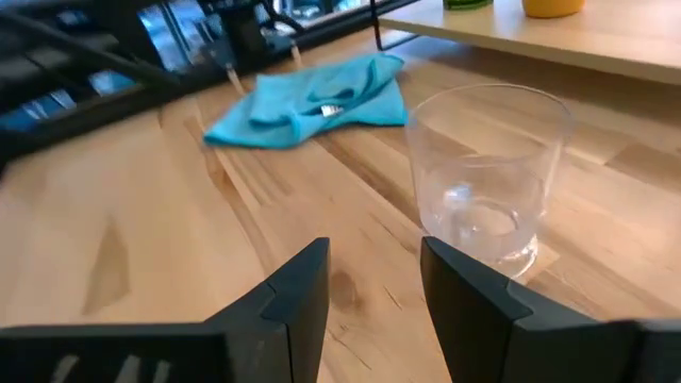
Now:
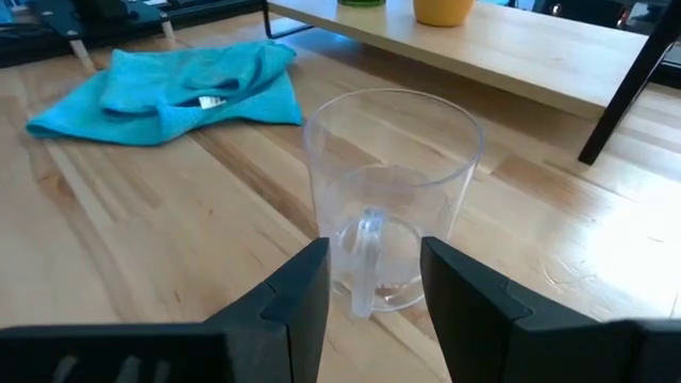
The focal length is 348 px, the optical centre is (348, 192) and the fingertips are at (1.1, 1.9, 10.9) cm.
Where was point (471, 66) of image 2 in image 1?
[582, 54]
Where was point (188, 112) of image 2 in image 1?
[313, 119]
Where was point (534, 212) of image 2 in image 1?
[655, 201]
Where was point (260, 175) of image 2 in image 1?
[371, 169]
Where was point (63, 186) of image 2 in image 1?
[226, 180]
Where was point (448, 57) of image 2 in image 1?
[557, 48]
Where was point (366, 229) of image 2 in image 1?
[462, 212]
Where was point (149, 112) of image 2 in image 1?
[284, 121]
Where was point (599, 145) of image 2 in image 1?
out of view
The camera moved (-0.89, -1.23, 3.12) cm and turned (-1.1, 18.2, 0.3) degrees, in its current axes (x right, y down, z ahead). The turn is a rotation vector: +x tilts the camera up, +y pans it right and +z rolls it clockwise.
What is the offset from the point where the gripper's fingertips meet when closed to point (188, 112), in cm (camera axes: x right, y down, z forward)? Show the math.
Match in image 1: (313, 119)
Lens distortion: small
With the camera's turn undone = (313, 119) rotated by (1.1, -18.2, -0.3) degrees = (193, 106)
Parallax in y = 106 - 112 = -6 px, too small to triangulate
Depth by eye ≈ 28.5 cm
Right of the camera ≈ -13.2 cm
Down from the camera ≈ -6.7 cm
Offset = (right, down, depth) - fingertips = (-13.2, -6.7, 28.5) - (1.1, 1.9, 10.9) = (-14.3, -8.6, 17.6) cm
Would closing now pinch that exact spot? no
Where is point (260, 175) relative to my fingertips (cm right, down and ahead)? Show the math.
Match in image 1: (371, 169)
Lens distortion: small
With the camera's turn undone = (371, 169) rotated by (1.1, -18.2, -0.3) degrees = (258, 162)
Parallax in y = 162 - 175 = -13 px
Pixels from centre = 162 - 192 = -30 px
Depth = (focal length * move down - pixels from centre * move ahead) / parallax = (348 * (-1.23) - (-30) * 3.12) / (-13) = (-428.04 - (-93.6)) / (-13) = -334.44 / (-13) = 25.7 cm
Right of the camera = (x - centre x) * depth / focal length = (260 - 348) * 25.7 / 348 = -6.5 cm
Down from the camera = (y - centre y) * depth / focal length = (175 - 192) * 25.7 / 348 = -1.3 cm
Offset = (right, down, depth) - fingertips = (-6.5, -1.3, 25.7) - (1.1, 1.9, 10.9) = (-7.6, -3.2, 14.8) cm
Would closing now pinch that exact spot? no
